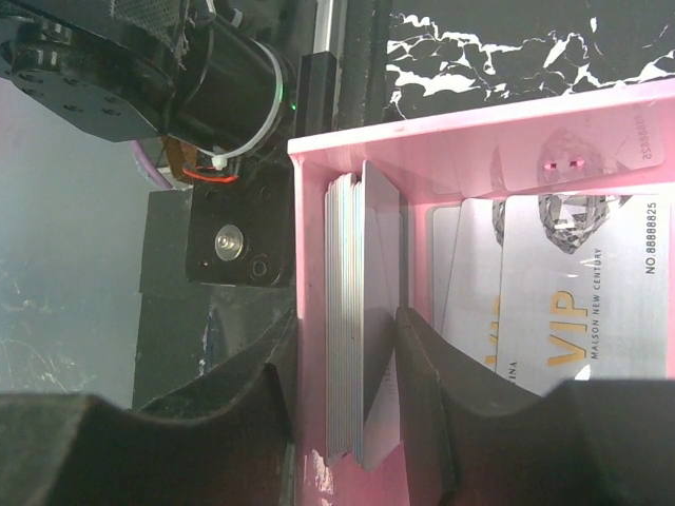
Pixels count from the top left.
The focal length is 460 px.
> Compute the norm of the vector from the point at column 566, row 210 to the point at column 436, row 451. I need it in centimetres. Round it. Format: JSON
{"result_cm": 11}
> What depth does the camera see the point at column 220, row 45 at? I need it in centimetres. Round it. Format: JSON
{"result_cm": 20}
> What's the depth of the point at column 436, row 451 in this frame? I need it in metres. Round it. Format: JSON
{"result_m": 0.08}
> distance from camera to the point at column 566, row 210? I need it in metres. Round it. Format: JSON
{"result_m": 0.16}
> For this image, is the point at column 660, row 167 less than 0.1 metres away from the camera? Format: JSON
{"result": false}
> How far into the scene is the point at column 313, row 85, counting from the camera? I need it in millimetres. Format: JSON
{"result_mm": 242}
